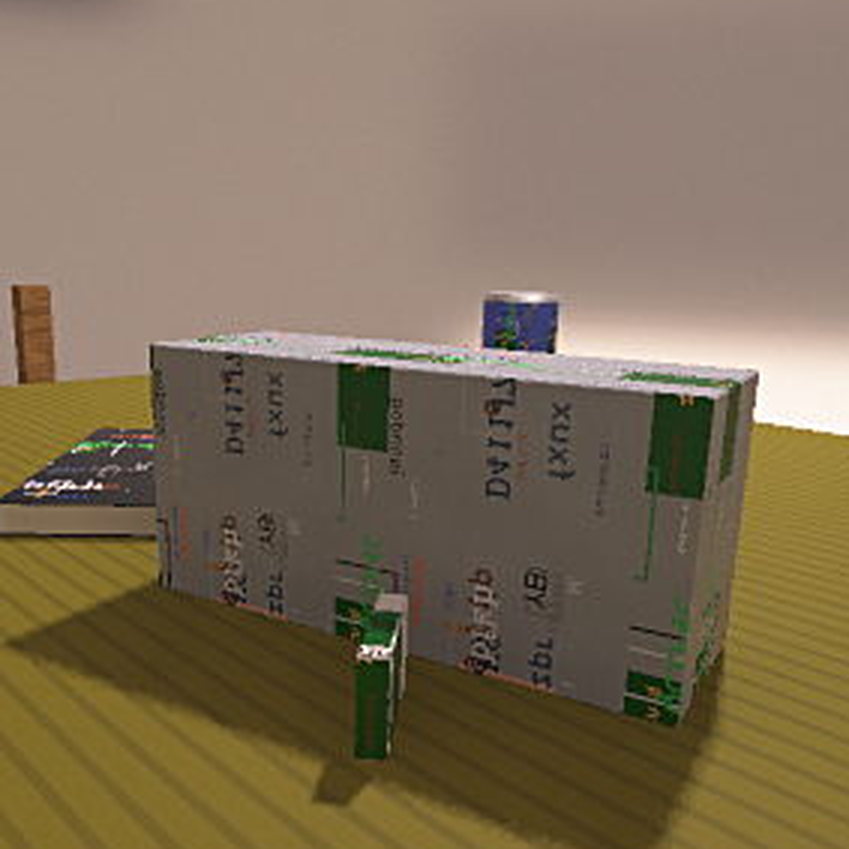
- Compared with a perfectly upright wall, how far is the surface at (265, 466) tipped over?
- About 0°
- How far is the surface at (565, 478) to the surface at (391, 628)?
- About 82mm
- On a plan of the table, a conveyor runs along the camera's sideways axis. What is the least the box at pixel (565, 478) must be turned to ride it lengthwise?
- About 28°
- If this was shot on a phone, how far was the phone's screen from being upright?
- About 11°
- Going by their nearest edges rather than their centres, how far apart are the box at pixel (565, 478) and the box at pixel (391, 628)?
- About 24mm
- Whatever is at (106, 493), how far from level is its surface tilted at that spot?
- About 2°
